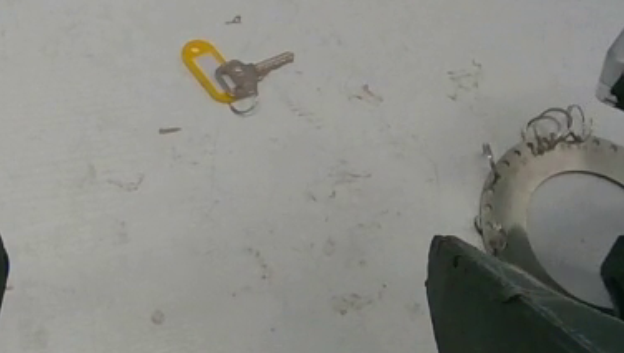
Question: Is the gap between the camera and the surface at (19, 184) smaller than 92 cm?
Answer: yes

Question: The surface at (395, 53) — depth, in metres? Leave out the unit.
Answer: 0.470

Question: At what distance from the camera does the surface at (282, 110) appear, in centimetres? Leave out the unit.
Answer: 43.1

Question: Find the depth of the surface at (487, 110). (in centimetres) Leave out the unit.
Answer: 46.3

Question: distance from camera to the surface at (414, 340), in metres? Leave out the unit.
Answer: 0.382

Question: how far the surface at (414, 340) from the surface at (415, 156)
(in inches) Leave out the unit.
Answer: 4.4

